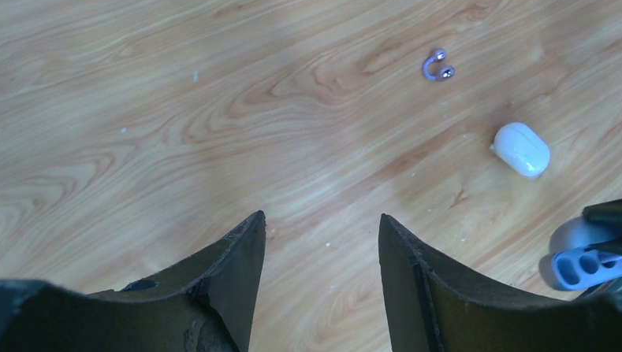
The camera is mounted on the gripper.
Question: Could you tell me how far apart point 129,163 and point 236,206 really are in cm? Tell me briefly.
Answer: Looks like 8.3 cm.

Question: Distance of point 58,187 from the lens in cm? Tell me briefly.
Answer: Depth: 24.2 cm.

Question: Of point 402,129 and point 31,222, which lies nearer to the camera? Answer in a sentence.
Answer: That's point 31,222.

Question: I want to know how far point 236,206 is from the camera. (Unit: cm) Answer in a sentence.
Answer: Its depth is about 27.7 cm.

Question: How much distance lies between point 410,5 and point 58,187, point to point in cm? Tell me briefly.
Answer: About 31.8 cm, straight-line.

Question: Point 129,163 or point 329,346: which one is farther away from the camera? Tell me briefly.
Answer: Point 329,346, I'd say.

